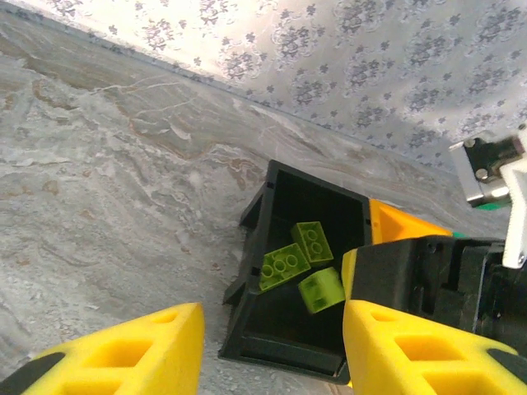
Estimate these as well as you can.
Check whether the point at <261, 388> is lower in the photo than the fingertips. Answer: Yes.
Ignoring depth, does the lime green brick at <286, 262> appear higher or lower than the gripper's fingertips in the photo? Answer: The lime green brick at <286, 262> is higher in the photo.
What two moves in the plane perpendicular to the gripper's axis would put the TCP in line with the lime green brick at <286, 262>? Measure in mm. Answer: Move the gripper 15 mm to the right and 133 mm down.
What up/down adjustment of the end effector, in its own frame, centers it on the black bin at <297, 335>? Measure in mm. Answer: The up/down move of the end effector in its own frame that lines it up with the black bin at <297, 335> is 189 mm down.
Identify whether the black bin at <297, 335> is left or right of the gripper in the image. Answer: Confirmed: right.
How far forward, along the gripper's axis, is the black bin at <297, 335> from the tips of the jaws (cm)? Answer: I'd say 16.1 cm.
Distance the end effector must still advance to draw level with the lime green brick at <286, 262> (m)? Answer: Around 0.204 m to go.
